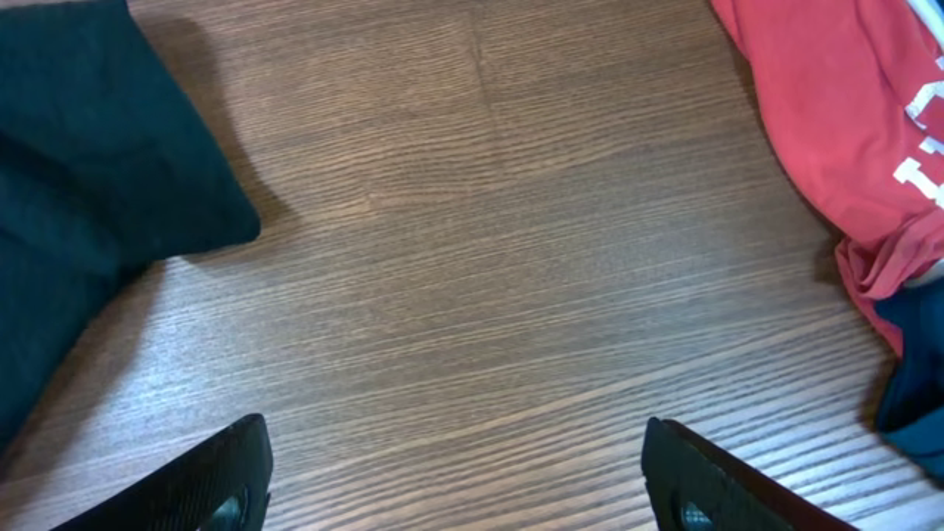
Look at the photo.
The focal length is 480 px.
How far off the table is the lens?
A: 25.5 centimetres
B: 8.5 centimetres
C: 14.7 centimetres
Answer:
A
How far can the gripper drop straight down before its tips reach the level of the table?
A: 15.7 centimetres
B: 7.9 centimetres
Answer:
A
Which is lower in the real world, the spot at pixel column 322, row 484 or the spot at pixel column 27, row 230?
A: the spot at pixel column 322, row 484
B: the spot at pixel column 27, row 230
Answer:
A
